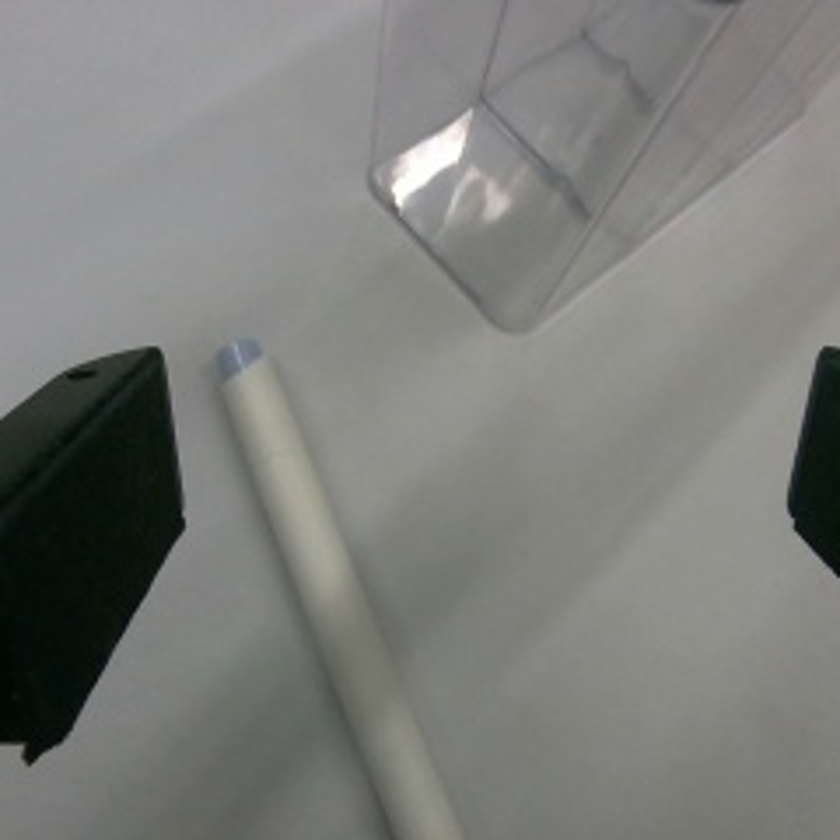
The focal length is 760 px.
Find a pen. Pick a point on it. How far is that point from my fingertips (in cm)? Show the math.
Where the fingertips would meet: pixel (501, 433), depth ≈ 11.2 cm
Pen: pixel (316, 565), depth ≈ 15.7 cm
Ahead = object depth - fingertip depth = 15.7 - 11.2 = 4.5 cm
Right of the fingertips ≈ -3.4 cm
Down from the fingertips ≈ 2.8 cm
Distance = √(ahead² + right² + down²) = √(4.5² + (-3.4)² + 2.8²) = 6.3 cm
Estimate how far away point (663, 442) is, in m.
0.187
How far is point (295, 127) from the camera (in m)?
0.203
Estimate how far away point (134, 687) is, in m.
0.155
